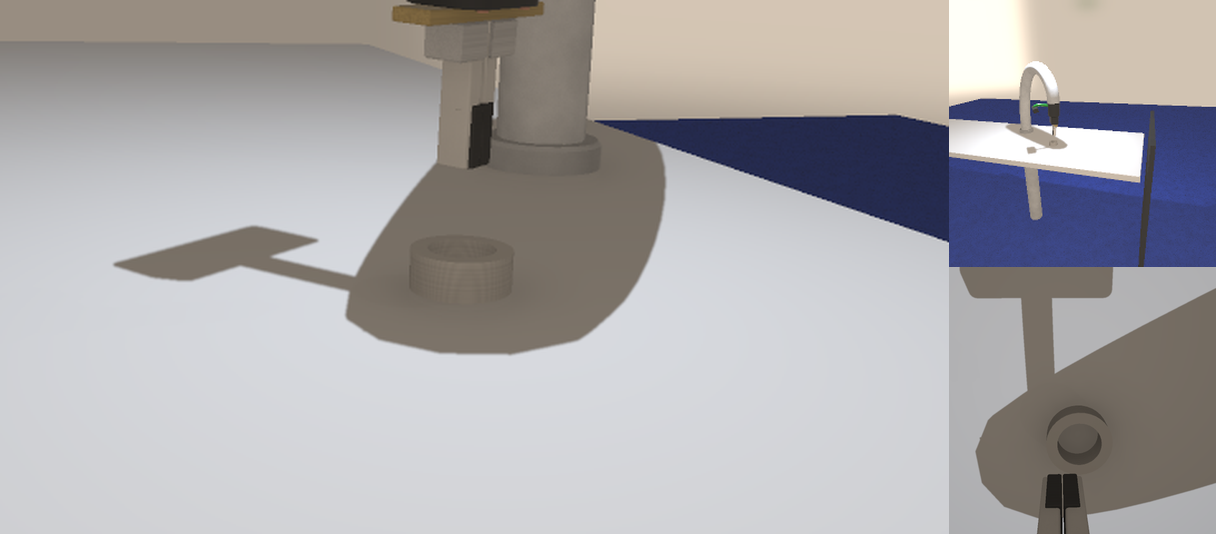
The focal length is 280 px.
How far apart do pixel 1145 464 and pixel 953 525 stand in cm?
16.9

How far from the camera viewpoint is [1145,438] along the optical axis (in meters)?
0.22

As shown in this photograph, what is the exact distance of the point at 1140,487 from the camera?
234 millimetres

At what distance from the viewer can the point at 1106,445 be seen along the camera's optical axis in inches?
7.88

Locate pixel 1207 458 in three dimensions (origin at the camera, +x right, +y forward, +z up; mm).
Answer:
(103, 232, -48)

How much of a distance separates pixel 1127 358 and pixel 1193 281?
6.8 centimetres

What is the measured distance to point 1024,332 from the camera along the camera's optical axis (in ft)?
0.63

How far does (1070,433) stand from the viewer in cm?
21.5

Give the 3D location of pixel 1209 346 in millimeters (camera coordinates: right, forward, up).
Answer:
(93, 208, 40)

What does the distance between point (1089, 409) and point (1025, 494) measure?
91mm

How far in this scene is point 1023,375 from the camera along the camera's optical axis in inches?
7.90

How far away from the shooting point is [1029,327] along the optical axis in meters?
0.19

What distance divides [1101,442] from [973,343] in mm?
116

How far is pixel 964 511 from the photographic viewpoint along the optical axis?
0.735 feet

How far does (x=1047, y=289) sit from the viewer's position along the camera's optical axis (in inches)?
7.37

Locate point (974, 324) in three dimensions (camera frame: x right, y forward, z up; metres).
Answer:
(-0.075, 0.188, 0.053)
